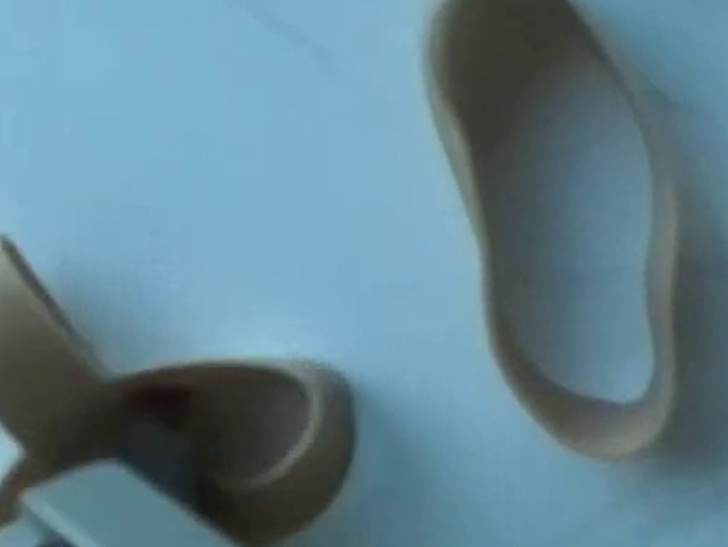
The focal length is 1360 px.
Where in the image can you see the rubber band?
[506,38]

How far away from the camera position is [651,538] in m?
0.16

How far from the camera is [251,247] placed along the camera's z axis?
157mm

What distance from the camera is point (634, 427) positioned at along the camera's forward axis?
0.15m

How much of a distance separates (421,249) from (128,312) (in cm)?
3.6

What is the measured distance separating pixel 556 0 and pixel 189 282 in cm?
5.3

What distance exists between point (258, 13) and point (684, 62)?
4.6 cm

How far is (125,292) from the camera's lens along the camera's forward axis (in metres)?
0.16

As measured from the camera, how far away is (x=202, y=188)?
0.15m

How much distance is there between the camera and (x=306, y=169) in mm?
153

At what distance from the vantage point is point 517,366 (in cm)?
15.3

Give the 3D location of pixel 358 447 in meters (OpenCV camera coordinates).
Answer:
(-0.001, 0.021, 0.163)

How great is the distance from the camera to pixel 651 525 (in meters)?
0.16

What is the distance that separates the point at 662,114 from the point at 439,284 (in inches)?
1.21

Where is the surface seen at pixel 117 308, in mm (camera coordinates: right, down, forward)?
(-30, 4, 161)
